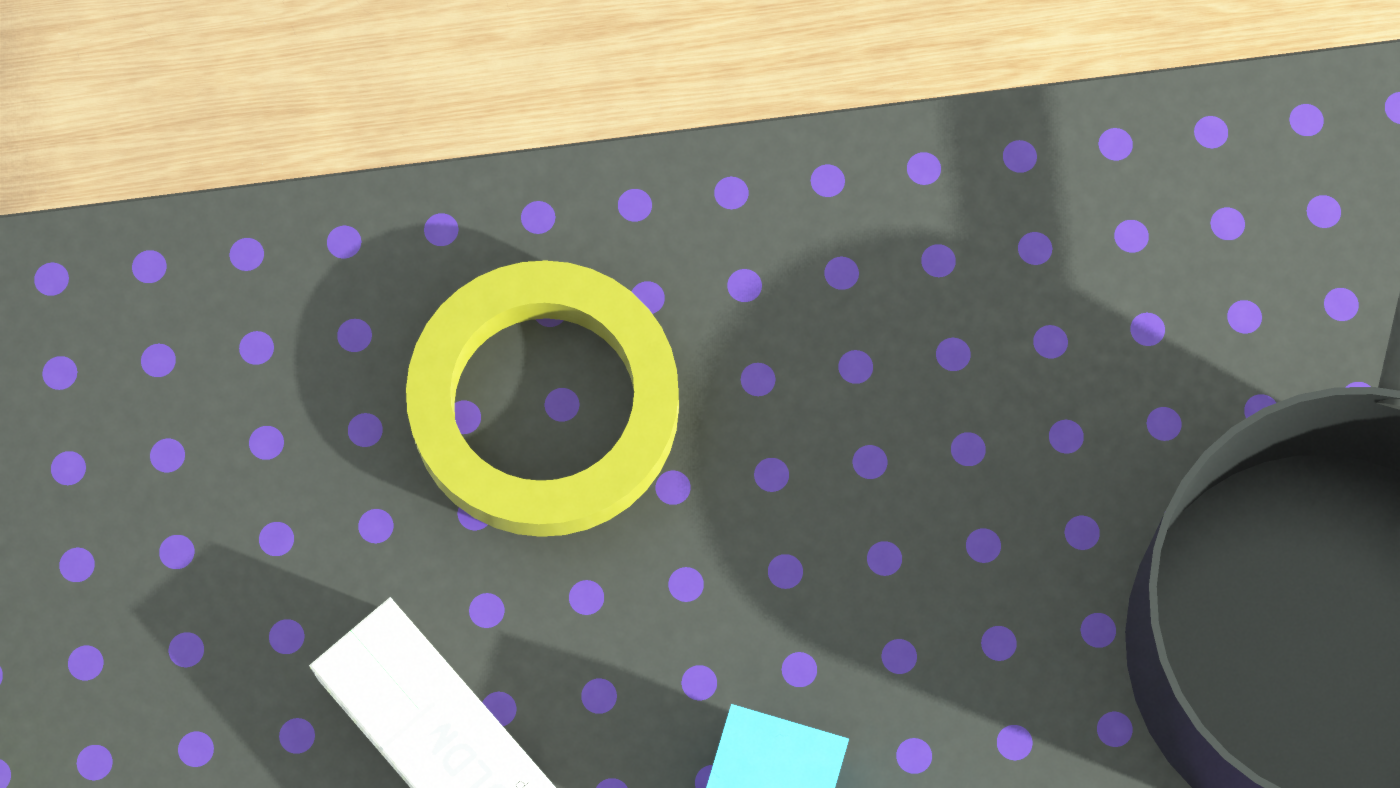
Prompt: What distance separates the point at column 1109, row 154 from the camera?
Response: 145 cm

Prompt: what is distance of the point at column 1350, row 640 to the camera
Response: 140 cm

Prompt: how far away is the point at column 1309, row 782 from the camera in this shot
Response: 138 cm

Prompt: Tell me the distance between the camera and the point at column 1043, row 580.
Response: 141 cm

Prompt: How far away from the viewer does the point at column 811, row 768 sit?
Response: 134 cm

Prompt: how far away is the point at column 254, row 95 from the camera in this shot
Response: 238 cm

